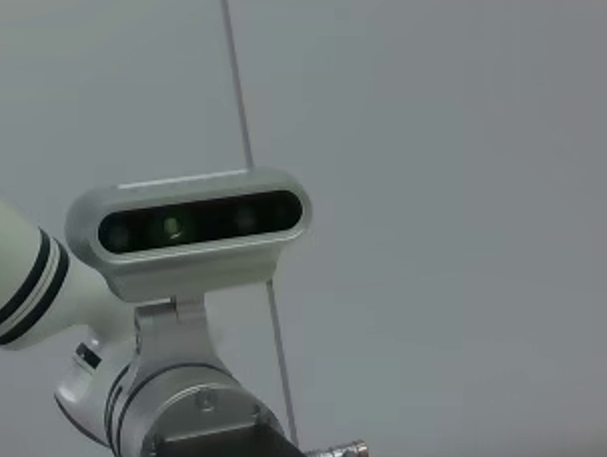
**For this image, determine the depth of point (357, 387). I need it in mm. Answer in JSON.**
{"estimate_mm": 936}

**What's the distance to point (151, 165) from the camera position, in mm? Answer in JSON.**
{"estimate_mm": 894}

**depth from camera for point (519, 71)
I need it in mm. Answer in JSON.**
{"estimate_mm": 938}

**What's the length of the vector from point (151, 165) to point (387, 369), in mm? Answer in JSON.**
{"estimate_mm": 239}

